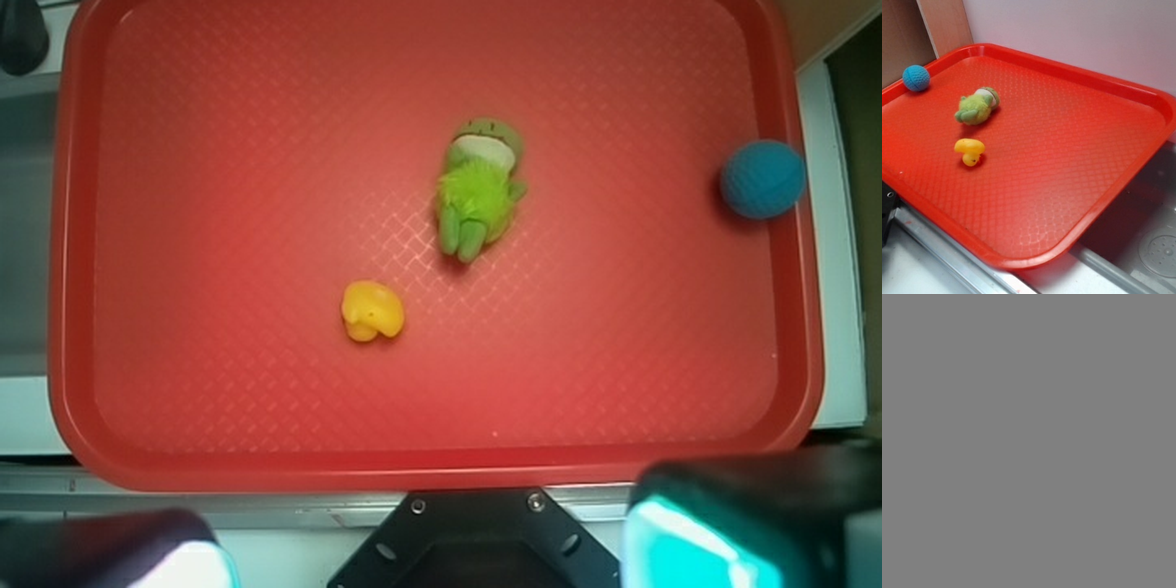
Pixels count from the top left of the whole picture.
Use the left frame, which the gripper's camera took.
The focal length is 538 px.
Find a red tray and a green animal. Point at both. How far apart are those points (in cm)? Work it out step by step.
Red tray: pixel (106, 426), depth ≈ 27.7 cm
Green animal: pixel (478, 190), depth ≈ 25.5 cm
Gap across the image ≈ 22.7 cm
Depth gap = 27.7 - 25.5 = 2.2 cm
Total distance = √(gap across the image² + depth gap²) = √(22.7² + 2.2²) = 22.8 cm
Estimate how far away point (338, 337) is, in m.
0.28
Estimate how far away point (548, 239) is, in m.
0.29
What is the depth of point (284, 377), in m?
0.28
